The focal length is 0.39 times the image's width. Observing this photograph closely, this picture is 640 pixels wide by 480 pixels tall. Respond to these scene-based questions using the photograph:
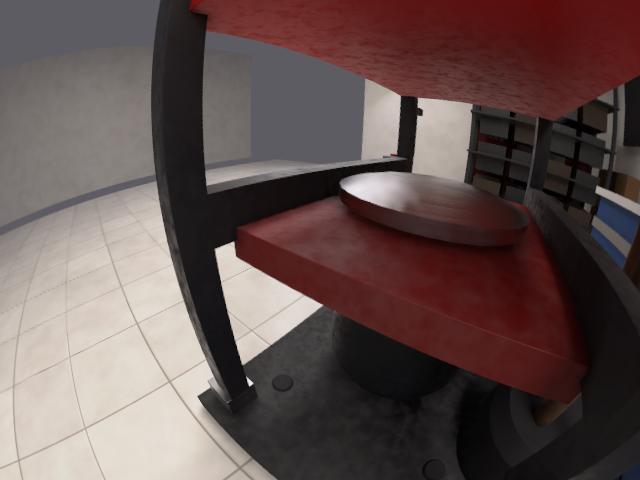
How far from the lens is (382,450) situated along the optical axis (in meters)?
0.578

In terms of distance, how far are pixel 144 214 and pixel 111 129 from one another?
4.497 metres

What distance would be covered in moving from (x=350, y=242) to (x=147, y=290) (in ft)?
5.171

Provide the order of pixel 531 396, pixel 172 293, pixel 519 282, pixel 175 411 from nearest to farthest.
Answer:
pixel 519 282 → pixel 531 396 → pixel 175 411 → pixel 172 293

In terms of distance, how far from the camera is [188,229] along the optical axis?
428mm

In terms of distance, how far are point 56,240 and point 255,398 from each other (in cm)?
352.5

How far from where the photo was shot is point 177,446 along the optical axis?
1.865 ft

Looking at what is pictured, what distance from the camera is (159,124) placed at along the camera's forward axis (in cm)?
33.4

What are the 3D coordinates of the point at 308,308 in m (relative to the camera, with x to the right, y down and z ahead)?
(-0.065, 0.389, 1.372)

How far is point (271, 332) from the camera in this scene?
3.887ft

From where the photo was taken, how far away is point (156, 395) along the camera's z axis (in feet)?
2.443

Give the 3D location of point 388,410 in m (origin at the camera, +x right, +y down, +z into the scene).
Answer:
(0.246, 0.612, 0.722)

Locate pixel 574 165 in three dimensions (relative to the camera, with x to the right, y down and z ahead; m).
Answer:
(4.401, -1.288, 2.520)

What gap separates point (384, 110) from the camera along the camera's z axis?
16.028 feet

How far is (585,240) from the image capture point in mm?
300

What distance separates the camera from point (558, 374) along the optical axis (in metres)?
0.183

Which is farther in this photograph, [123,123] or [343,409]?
[123,123]

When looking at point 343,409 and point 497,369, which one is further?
point 343,409

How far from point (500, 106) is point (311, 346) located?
1.432 meters

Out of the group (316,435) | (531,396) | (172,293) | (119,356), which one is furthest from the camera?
(172,293)

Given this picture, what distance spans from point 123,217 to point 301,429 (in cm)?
350.3

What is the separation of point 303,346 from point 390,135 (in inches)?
202.54

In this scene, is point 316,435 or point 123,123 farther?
point 123,123
